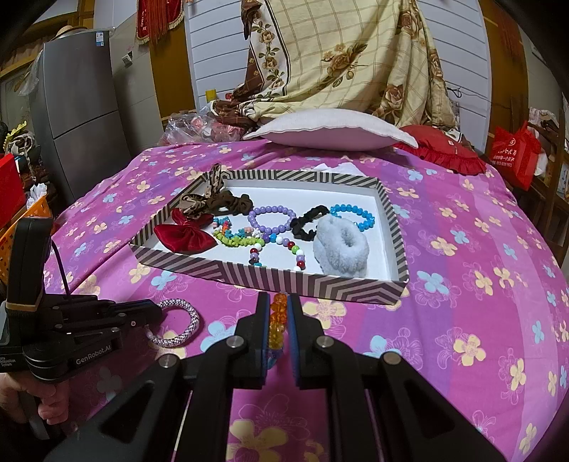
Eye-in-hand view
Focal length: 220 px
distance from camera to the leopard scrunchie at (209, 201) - 12.8in.
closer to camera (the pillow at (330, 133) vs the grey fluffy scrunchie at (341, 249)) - The grey fluffy scrunchie.
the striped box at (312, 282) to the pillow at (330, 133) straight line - 16.3in.
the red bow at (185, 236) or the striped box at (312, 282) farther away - The red bow.
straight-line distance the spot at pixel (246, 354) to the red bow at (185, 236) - 8.7in.
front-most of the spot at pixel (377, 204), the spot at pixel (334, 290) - The spot at pixel (334, 290).
